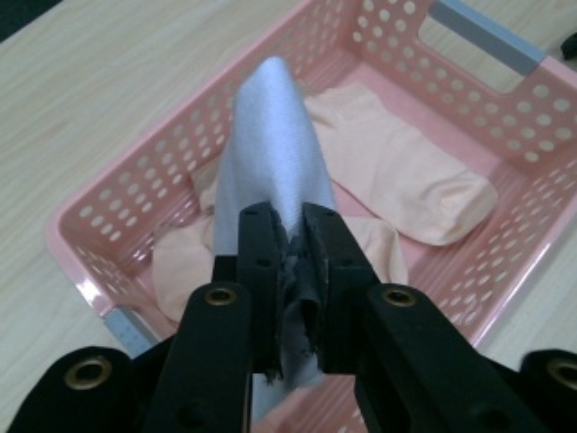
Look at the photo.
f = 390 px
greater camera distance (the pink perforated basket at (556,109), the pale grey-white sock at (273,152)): The pink perforated basket
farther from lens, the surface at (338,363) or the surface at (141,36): The surface at (141,36)
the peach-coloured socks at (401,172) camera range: 12.5 inches
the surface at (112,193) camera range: 9.2 inches
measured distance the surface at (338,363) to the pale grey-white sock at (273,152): 2.5 inches
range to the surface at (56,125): 12.6 inches
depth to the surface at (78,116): 12.7 inches
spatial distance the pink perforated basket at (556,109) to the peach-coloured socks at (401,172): 4.1 inches
